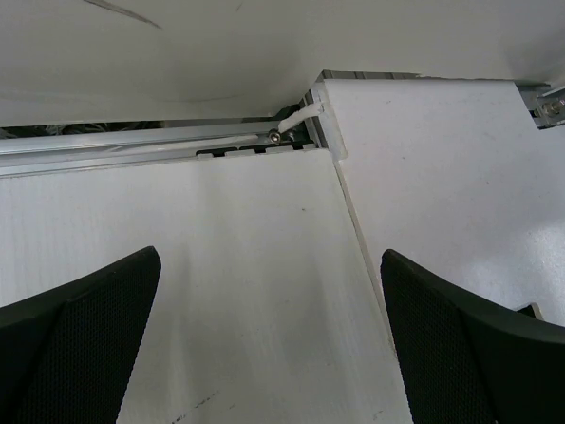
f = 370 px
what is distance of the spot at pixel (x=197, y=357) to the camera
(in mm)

187 millimetres

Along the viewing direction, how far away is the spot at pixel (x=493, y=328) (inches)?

3 inches

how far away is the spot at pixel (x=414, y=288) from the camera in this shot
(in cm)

11 centimetres

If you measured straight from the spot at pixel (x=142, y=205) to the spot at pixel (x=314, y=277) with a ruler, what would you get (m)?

0.11 metres

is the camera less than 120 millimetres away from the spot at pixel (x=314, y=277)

no

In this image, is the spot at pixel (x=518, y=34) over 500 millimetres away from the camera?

no

